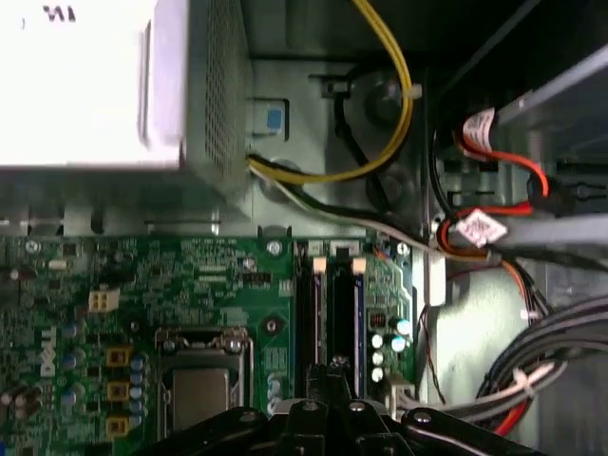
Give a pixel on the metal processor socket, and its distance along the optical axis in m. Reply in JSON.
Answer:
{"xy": [201, 375], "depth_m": 0.202}

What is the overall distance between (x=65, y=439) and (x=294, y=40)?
0.251 m

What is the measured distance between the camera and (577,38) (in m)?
0.119

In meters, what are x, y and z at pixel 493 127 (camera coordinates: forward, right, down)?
(0.162, 0.083, -0.046)

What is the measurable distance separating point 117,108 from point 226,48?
0.066 metres

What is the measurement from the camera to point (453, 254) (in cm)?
19.8

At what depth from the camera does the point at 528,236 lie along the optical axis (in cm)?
13.1

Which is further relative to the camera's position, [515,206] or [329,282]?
[329,282]

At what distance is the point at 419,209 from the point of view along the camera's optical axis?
22.7 centimetres

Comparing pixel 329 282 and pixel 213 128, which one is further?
pixel 329 282

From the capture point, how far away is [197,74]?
81mm

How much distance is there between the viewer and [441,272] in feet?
0.730

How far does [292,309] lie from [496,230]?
115 mm

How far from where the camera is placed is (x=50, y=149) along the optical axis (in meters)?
0.070

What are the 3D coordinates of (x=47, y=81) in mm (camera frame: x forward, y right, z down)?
(70, -48, -29)

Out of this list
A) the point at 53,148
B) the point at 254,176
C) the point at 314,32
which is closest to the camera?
the point at 53,148

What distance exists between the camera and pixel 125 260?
0.681ft

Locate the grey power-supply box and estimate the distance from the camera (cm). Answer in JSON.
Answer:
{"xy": [114, 85], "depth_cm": 7.1}

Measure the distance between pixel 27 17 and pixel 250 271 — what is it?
155 mm
